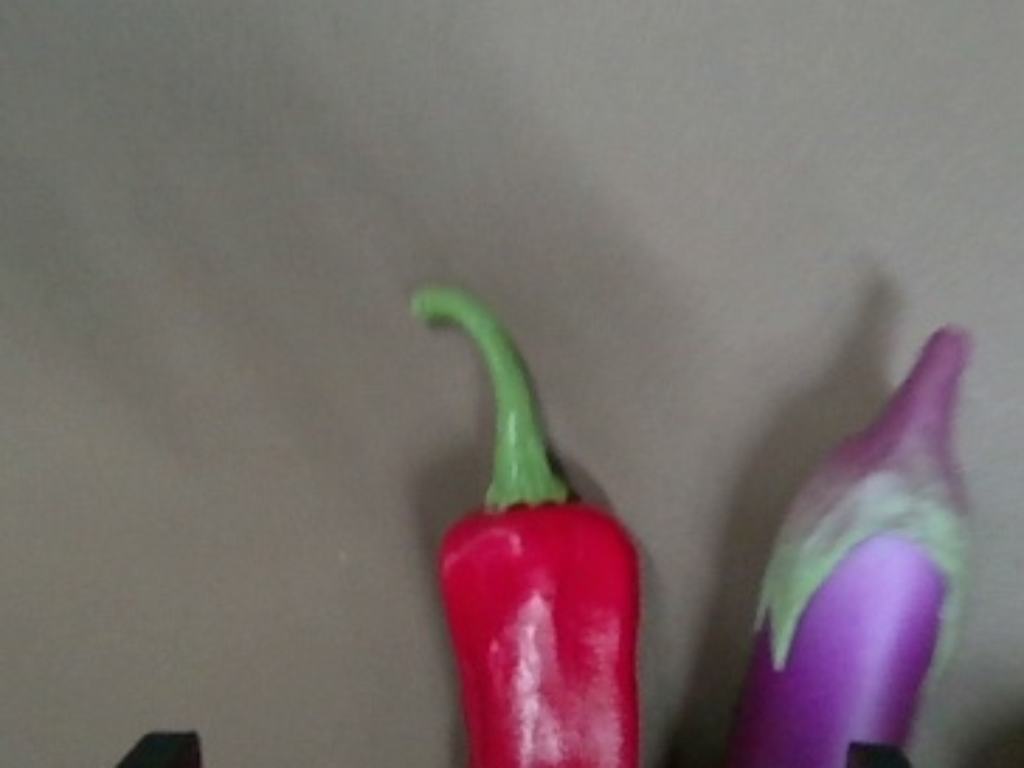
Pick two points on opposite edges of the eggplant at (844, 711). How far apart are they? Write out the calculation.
Real size ≈ 3.3 cm
Edges: (745, 679), (909, 732)
Size in the image = √((909 − 745)² + (732 − 679)²) = 172 px
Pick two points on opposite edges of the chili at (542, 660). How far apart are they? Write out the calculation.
Real size ≈ 3.6 cm
Edges: (458, 668), (637, 653)
Size in the image = √((637 − 458)² + (668 − 653)²) = 180 px
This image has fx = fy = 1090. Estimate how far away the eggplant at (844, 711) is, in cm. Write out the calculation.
Depth = focal length × real size ÷ size in the image = 1090 × 3.3 ÷ 172 = 20.9 cm
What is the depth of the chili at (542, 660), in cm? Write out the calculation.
Depth = focal length × real size ÷ size in the image = 1090 × 3.6 ÷ 180 = 21.8 cm
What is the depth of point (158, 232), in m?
0.23
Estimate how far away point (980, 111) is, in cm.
21.8
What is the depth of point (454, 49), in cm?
22.2
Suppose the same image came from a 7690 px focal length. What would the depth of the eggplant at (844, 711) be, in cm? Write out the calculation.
Depth = focal length × real size ÷ size in the image = 7690 × 3.3 ÷ 172 = 147.5 cm
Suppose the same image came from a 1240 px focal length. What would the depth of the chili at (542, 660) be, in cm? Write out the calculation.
Depth = focal length × real size ÷ size in the image = 1240 × 3.6 ÷ 180 = 24.8 cm
